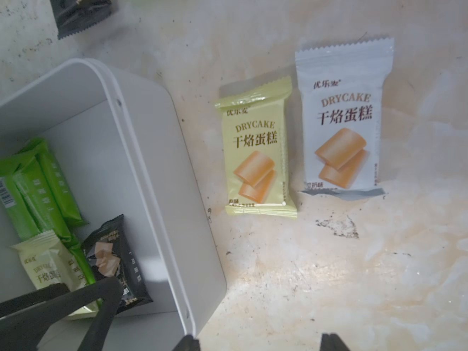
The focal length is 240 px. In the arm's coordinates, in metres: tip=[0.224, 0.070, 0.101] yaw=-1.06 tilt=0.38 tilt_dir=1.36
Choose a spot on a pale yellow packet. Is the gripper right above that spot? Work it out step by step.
Pale yellow packet: at (253, 111)
Where the gripper would land: (297, 244)
Gap right in the picture ≈ -0.029 m
Gap up in the picture ≈ 0.089 m
Picture right, in the arm's axes = (cos(yaw), sin(yaw)) = (cos(-1.06), sin(-1.06)) = (0.489, -0.872)
Picture up, in the arm's axes = (-sin(yaw), cos(yaw)) = (0.872, 0.489)
Move = gap right × picture right + gap up × picture up = -0.029 × (0.489, -0.872) + 0.089 × (0.872, 0.489) = (0.063, 0.069) m
New position = tip + move = (0.224, 0.070) + (0.063, 0.069) = (0.287, 0.139) m
Distance to move = √(0.063² + 0.069²) = 0.093 m
Lined up (within 0.02 m)? 0.093 ≥ 0.02, so no
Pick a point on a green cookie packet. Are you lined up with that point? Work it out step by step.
Green cookie packet: at (38, 146)
Where the gripper would land: (297, 244)
Gap right in the picture ≈ -0.229 m
Gap up in the picture ≈ 0.066 m
Picture right, in the arm's axes = (cos(yaw), sin(yaw)) = (cos(-1.06), sin(-1.06)) = (0.489, -0.872)
Picture up, in the arm's axes = (-sin(yaw), cos(yaw)) = (0.872, 0.489)
Move = gap right × picture right + gap up × picture up = -0.229 × (0.489, -0.872) + 0.066 × (0.872, 0.489) = (-0.054, 0.232) m
New position = tip + move = (0.224, 0.070) + (-0.054, 0.232) = (0.170, 0.302) m
Distance to move = √((-0.054)² + 0.232²) = 0.238 m
Lined up (within 0.02 m)? 0.238 ≥ 0.02, so no
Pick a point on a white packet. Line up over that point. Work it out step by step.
White packet: at (343, 73)
Where the gripper would land: (297, 244)
Gap right in the picture ≈ 0.025 m
Gap up in the picture ≈ 0.108 m
Picture right, in the arm's axes = (cos(yaw), sin(yaw)) = (cos(-1.06), sin(-1.06)) = (0.489, -0.872)
Picture up, in the arm's axes = (-sin(yaw), cos(yaw)) = (0.872, 0.489)
Move = gap right × picture right + gap up × picture up = 0.025 × (0.489, -0.872) + 0.108 × (0.872, 0.489) = (0.106, 0.031) m
New position = tip + move = (0.224, 0.070) + (0.106, 0.031) = (0.330, 0.101) m
Distance to move = √(0.106² + 0.031²) = 0.110 m
Lined up before moving (within 0.02 m)? 0.110 ≥ 0.02, so no
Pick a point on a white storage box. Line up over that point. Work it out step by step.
White storage box: at (104, 115)
Where the gripper would land: (297, 244)
Gap right in the picture ≈ -0.165 m
Gap up in the picture ≈ 0.090 m
Picture right, in the arm's axes = (cos(yaw), sin(yaw)) = (cos(-1.06), sin(-1.06)) = (0.489, -0.872)
Picture up, in the arm's axes = (-sin(yaw), cos(yaw)) = (0.872, 0.489)
Move = gap right × picture right + gap up × picture up = -0.165 × (0.489, -0.872) + 0.090 × (0.872, 0.489) = (-0.002, 0.188) m
New position = tip + move = (0.224, 0.070) + (-0.002, 0.188) = (0.222, 0.258) m
Distance to move = √((-0.002)² + 0.188²) = 0.188 m
Lined up before moving (within 0.02 m)? 0.188 ≥ 0.02, so no
